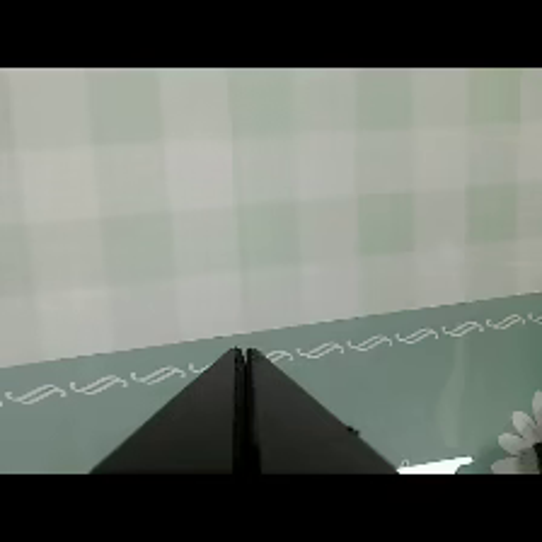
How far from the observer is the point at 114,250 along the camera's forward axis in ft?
1.075

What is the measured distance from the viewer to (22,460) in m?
0.334

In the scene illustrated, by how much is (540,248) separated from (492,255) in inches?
1.52

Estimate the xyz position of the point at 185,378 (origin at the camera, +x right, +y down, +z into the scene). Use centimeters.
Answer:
(-4.1, 6.0, 35.2)

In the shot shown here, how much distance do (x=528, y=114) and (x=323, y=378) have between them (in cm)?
21.9

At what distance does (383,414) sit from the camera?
392 millimetres

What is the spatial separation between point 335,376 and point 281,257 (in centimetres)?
8.7

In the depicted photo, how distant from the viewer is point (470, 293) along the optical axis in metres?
0.394

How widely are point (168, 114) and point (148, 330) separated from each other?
0.123 metres

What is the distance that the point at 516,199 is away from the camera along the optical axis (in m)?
0.390

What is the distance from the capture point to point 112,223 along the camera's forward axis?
325 mm

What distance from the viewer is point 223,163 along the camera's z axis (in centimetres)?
33.5

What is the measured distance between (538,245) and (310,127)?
0.607 ft

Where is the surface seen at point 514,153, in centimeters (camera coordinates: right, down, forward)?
(17.3, -8.4, 38.4)

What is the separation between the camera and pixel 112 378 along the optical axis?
34.0cm

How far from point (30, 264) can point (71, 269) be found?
2.2 cm

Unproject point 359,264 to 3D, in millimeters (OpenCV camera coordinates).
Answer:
(68, -10, 369)

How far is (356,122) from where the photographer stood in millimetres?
352
